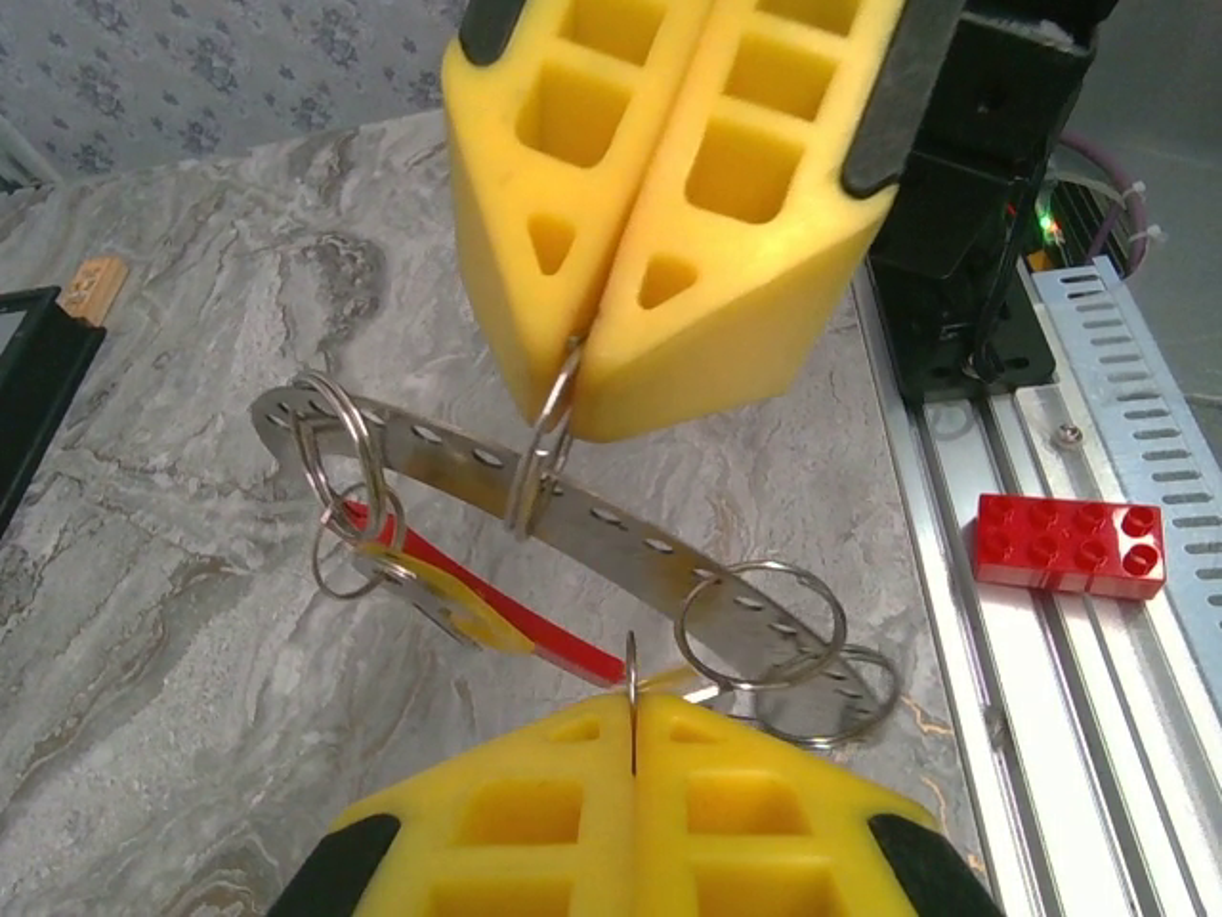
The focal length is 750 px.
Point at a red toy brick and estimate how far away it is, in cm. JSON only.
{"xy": [1066, 545], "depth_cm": 28.9}
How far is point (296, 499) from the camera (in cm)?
40.4
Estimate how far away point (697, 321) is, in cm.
7.5
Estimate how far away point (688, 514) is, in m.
0.352
